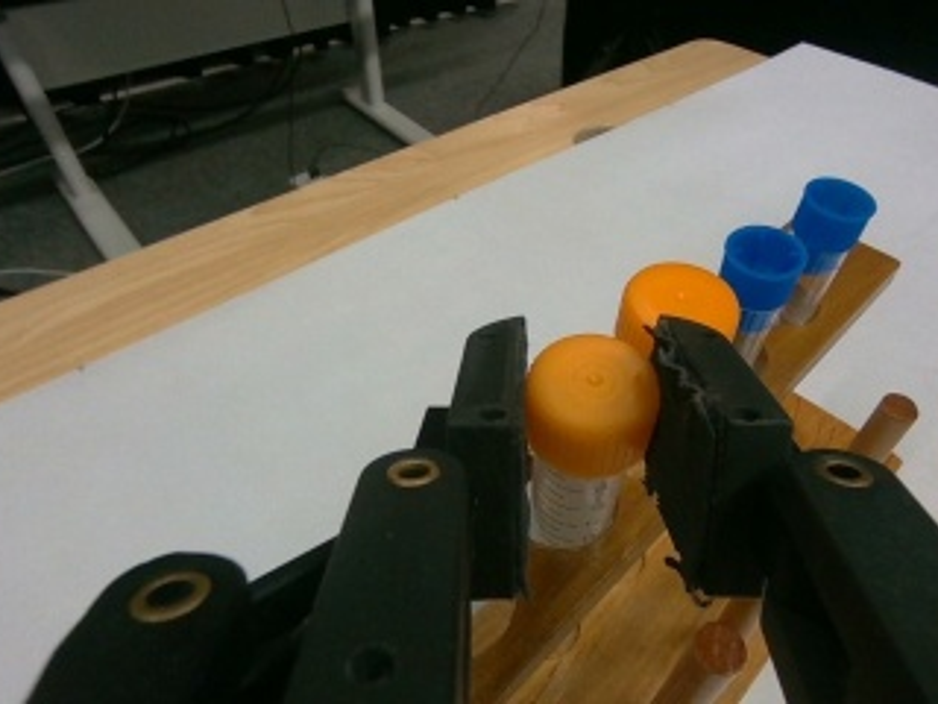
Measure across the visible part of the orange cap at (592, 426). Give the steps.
Real size ≈ 2.1 cm
Endpoints: (592, 335), (592, 476)
Size in pixels = 476 - 335 = 141 px
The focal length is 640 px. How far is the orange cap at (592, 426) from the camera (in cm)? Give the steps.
Distance from the camera = focal length * real size / size in pixels = 640 * 2.1 / 141 = 9.5 cm
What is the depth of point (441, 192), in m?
0.404
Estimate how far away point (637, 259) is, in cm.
32.9
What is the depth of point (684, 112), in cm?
45.6
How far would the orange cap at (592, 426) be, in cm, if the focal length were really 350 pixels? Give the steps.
Distance from the camera = focal length * real size / size in pixels = 350 * 2.1 / 141 = 5.2 cm
